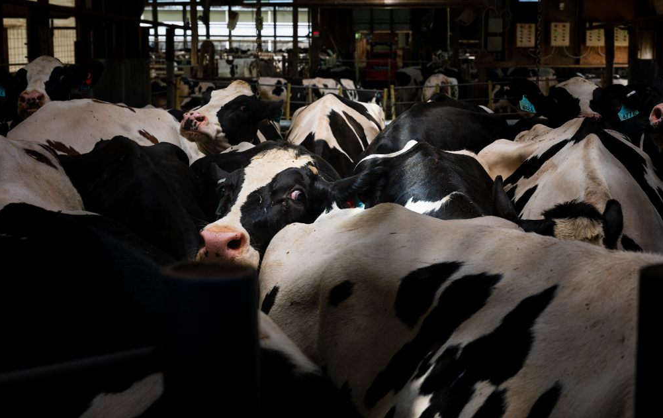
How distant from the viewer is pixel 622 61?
19.6m

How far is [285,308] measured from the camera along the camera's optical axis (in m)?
3.15

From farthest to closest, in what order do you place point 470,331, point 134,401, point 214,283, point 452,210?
point 452,210 → point 470,331 → point 134,401 → point 214,283

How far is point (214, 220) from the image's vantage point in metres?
5.47

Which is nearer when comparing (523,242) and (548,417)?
(548,417)

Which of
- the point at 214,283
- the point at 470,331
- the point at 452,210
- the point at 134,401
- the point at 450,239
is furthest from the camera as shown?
the point at 452,210

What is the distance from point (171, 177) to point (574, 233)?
104 inches

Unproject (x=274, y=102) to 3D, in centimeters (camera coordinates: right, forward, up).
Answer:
(-57, 875, 107)

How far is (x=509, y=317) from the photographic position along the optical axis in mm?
2399

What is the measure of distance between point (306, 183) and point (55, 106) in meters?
3.33

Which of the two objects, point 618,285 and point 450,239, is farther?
point 450,239

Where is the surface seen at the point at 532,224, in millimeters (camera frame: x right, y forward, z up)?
(881, 3781, -67)

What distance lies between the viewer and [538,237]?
274 centimetres

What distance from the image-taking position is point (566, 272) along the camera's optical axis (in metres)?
2.41

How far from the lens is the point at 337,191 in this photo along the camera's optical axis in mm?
4745

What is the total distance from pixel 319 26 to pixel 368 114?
14.2 m

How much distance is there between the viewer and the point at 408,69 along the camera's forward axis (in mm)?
24623

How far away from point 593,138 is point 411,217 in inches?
93.5

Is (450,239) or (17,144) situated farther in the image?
(17,144)

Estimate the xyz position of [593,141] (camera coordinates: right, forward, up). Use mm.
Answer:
(1559, 5119, 403)

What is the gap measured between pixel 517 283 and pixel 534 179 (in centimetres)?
293

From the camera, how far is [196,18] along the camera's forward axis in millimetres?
14045

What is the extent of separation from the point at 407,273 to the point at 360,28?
39816 mm
